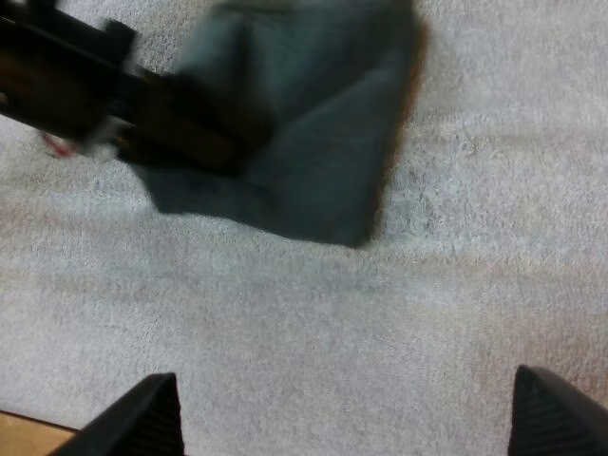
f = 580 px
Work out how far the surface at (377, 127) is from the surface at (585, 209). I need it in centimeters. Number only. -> 12.4
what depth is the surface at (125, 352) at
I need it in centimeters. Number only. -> 43.7
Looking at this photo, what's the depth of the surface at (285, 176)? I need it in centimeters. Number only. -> 37.6
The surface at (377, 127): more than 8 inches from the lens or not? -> yes
